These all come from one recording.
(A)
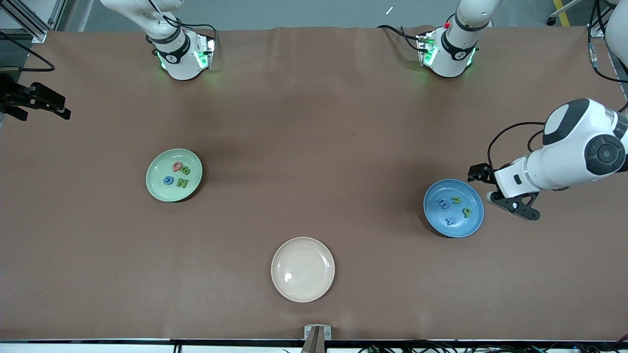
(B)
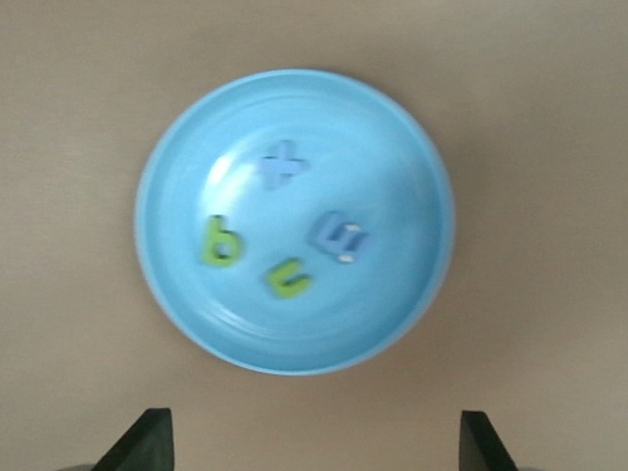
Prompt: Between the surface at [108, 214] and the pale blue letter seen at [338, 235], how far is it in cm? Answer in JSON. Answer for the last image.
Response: {"value_cm": 15.2}

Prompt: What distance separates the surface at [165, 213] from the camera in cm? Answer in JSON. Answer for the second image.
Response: {"value_cm": 31.9}

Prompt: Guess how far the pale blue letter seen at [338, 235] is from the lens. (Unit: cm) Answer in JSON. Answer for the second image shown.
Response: {"value_cm": 33.7}

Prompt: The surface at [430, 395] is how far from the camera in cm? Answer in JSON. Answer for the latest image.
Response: {"value_cm": 38.0}

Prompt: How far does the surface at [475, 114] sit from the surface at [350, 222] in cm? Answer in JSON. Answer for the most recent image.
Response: {"value_cm": 11.5}

